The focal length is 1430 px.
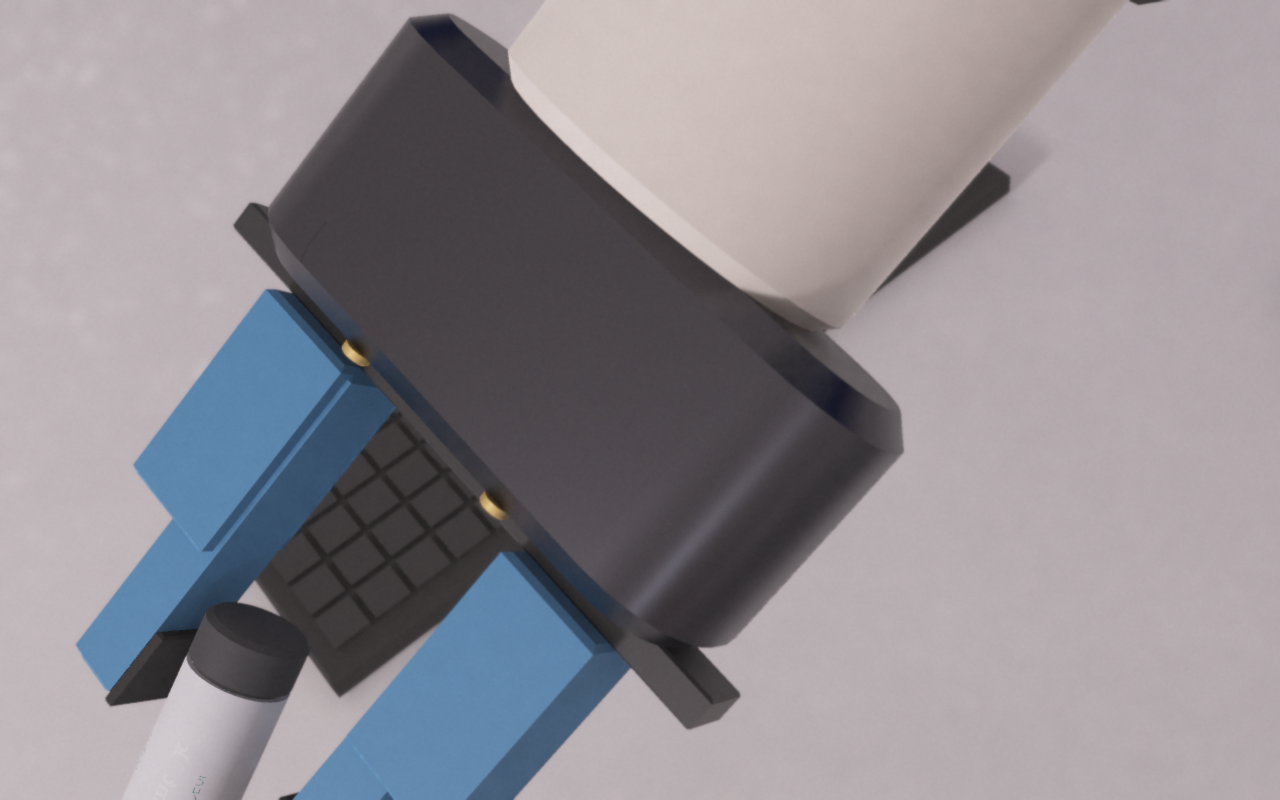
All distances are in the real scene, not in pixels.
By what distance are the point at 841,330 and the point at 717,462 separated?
1.407 ft

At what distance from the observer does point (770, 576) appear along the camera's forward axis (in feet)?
0.661

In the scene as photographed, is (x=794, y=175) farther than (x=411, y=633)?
No

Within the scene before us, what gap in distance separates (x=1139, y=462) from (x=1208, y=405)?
0.126ft

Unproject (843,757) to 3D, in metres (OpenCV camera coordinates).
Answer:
(0.071, 0.125, 0.503)

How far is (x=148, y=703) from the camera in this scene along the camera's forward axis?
22.05 inches

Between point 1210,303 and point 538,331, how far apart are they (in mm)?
460

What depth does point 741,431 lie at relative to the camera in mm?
189

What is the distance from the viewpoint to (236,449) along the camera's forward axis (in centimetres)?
23.4

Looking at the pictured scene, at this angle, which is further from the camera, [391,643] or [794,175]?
[391,643]

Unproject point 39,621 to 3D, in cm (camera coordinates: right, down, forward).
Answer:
(-24.7, 9.1, 59.0)

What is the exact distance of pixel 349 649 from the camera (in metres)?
0.543

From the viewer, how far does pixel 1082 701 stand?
50.0cm

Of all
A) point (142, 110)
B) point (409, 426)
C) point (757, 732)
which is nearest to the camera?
point (757, 732)

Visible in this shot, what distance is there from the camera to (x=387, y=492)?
57.9 cm

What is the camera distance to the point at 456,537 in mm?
561

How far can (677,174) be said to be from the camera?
7.28 inches

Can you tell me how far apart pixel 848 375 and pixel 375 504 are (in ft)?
1.324

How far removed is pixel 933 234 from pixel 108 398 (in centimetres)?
37.8

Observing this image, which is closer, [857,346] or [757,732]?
[757,732]

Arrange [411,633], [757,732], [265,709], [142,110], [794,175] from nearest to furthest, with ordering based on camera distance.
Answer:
[794,175] < [265,709] < [757,732] < [411,633] < [142,110]

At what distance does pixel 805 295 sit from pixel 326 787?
10.8 cm

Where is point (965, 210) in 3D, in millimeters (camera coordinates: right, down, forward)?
(141, -82, 622)
